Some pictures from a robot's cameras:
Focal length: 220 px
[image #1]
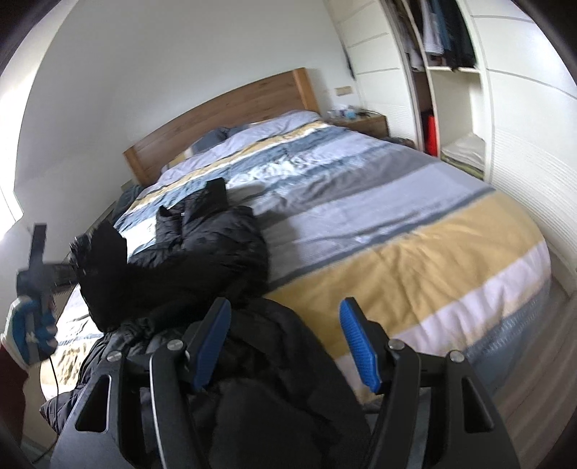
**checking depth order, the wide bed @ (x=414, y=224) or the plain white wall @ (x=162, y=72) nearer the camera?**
the wide bed

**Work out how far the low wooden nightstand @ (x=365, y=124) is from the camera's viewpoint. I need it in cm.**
159.2 centimeters

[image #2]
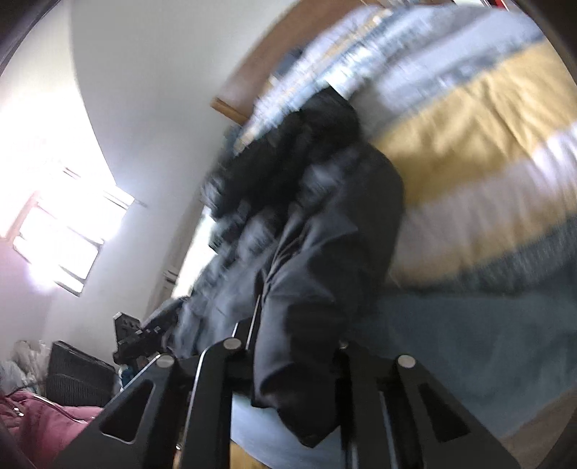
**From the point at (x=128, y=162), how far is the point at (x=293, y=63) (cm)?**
166.0 centimeters

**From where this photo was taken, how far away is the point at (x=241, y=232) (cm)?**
42.2 centimeters

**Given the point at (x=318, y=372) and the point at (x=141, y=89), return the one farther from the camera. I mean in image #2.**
the point at (x=141, y=89)

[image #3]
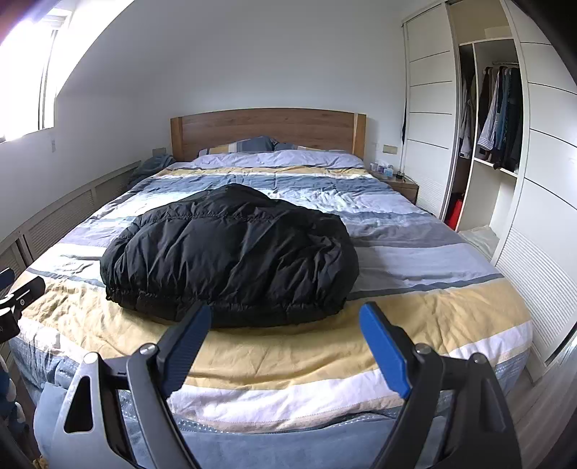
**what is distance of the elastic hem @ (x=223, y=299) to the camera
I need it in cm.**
33.0 centimeters

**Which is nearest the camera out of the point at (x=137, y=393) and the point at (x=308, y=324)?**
the point at (x=137, y=393)

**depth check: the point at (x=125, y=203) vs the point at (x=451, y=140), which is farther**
the point at (x=451, y=140)

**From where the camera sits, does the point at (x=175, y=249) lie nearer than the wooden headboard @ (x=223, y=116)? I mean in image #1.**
yes

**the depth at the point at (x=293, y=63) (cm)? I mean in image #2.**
135.9 centimeters

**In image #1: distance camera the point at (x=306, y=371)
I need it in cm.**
20.5 centimeters

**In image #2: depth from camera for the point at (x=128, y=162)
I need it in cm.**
153.7 centimeters

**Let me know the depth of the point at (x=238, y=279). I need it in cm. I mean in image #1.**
36.1 centimeters

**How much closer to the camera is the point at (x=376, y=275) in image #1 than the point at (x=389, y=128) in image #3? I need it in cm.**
152.3 centimeters

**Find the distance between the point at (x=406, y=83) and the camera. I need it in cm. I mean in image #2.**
27.9 centimeters

